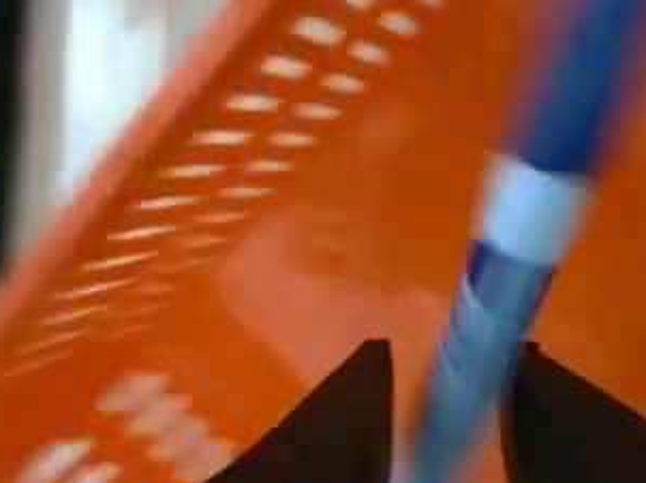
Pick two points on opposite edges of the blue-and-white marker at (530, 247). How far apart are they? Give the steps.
Real span: about 1.0 cm
Edges: (481, 228), (561, 259)
Span in pixels = sqrt((561 - 481)^2 + (259 - 228)^2) = 86 px
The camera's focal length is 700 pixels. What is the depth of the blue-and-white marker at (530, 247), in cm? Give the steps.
Depth = focal length * real span / span in pixels = 700 * 1.0 / 86 = 8.1 cm
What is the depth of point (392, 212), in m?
0.180
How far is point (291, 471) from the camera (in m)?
0.065
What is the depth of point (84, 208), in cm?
16.2
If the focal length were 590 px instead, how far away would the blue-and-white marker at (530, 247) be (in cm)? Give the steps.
Depth = focal length * real span / span in pixels = 590 * 1.0 / 86 = 6.9 cm
